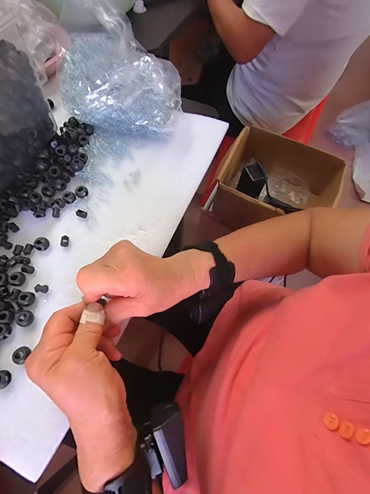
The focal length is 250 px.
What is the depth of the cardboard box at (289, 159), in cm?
68.9
